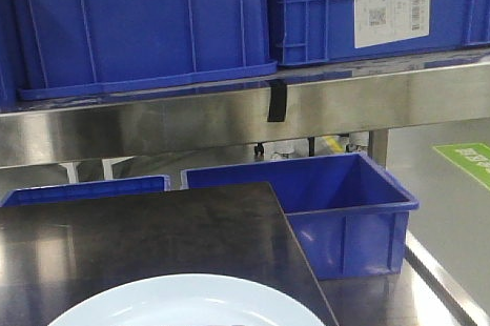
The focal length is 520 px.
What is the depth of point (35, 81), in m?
0.695
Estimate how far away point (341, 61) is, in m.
0.703
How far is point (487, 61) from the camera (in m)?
0.534
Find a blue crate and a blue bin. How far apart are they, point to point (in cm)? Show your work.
Blue crate: at (89, 40), depth ≈ 67.6 cm
Blue bin: at (317, 24), depth ≈ 66.6 cm
Offset across the image ≈ 29.0 cm
Depth offset = 67.6 − 66.6 = 1.0 cm
Total distance = √(offset across the image² + depth offset²) = √(29.0² + 1.0²) = 29.0 cm
